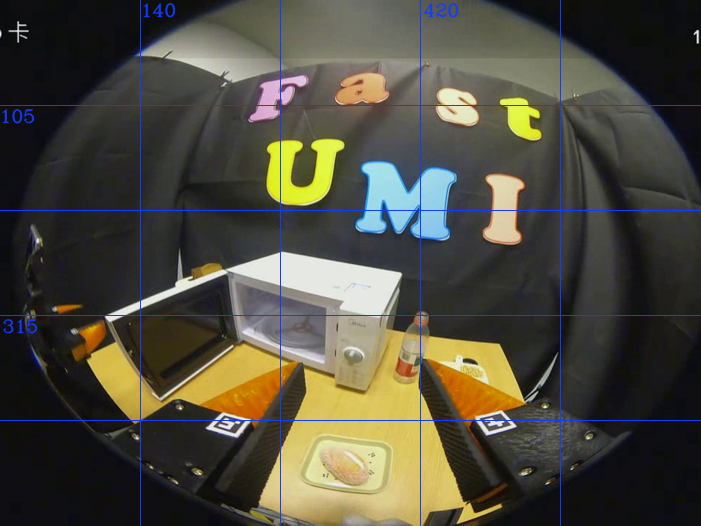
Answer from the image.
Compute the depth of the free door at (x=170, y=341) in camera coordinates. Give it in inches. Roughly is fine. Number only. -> 14
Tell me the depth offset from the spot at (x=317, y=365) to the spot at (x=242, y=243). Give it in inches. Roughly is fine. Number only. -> 16
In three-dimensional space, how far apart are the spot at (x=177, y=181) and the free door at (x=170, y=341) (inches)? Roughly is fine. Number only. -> 35
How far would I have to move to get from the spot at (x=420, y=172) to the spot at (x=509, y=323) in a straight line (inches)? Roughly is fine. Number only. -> 29
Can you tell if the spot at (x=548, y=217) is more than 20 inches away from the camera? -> yes
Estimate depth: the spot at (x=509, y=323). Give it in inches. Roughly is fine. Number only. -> 29
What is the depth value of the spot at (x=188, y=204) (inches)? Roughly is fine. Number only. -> 36
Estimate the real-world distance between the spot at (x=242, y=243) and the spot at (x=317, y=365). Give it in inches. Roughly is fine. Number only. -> 27
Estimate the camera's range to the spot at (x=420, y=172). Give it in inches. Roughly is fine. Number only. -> 29
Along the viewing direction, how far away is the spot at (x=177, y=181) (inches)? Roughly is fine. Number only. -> 32
